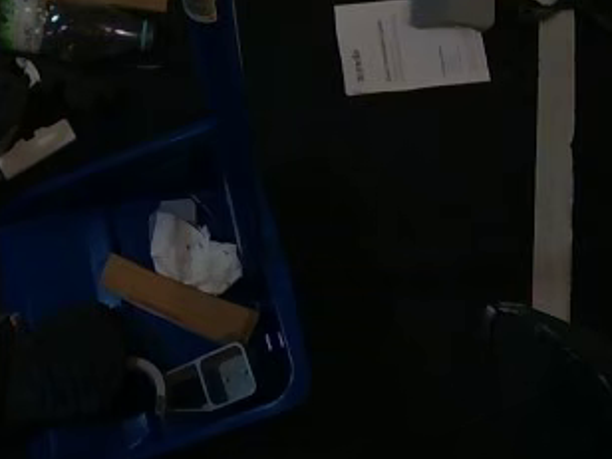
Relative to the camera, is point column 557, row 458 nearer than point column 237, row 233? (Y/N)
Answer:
Y
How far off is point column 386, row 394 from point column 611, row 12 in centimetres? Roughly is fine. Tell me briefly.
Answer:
Around 40 centimeters.
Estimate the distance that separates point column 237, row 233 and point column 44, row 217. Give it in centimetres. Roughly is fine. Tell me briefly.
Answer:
Looks like 18 centimeters.
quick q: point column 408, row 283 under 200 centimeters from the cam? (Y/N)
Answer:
Y
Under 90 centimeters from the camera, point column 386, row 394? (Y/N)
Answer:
Y
